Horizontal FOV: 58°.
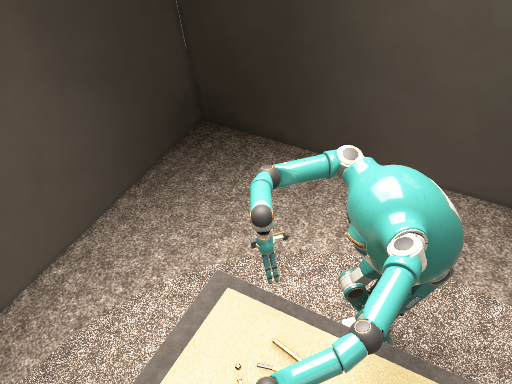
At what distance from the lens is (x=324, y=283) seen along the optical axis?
2.62 m

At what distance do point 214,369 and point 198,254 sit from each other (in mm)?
1305

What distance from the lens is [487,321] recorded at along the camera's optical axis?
7.777 ft

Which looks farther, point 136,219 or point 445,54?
point 136,219

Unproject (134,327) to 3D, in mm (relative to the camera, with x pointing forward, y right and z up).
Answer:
(2528, -671, -748)

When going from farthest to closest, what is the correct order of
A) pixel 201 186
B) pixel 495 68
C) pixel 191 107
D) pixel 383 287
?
pixel 191 107, pixel 201 186, pixel 495 68, pixel 383 287

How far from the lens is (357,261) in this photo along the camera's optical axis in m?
2.71

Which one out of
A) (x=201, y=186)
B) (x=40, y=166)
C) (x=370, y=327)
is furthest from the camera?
(x=201, y=186)

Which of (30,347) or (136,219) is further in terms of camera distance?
(136,219)

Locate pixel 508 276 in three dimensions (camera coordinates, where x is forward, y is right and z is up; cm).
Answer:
(254.7, 140.4, -47.0)

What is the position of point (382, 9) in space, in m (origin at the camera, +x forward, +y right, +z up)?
(2.484, 0.686, 0.990)

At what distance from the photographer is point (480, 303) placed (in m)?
2.45

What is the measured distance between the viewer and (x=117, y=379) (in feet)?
7.63

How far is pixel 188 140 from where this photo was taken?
3.69 meters

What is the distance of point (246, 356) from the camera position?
1608mm

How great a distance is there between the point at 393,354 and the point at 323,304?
95.8cm

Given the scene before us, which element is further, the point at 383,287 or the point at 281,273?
the point at 281,273

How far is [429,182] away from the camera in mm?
1587

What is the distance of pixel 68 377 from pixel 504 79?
8.994ft

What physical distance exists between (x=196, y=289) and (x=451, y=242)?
1550 mm

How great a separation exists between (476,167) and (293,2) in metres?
1.50

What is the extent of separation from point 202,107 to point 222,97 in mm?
270

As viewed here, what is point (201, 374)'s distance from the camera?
157.6 cm
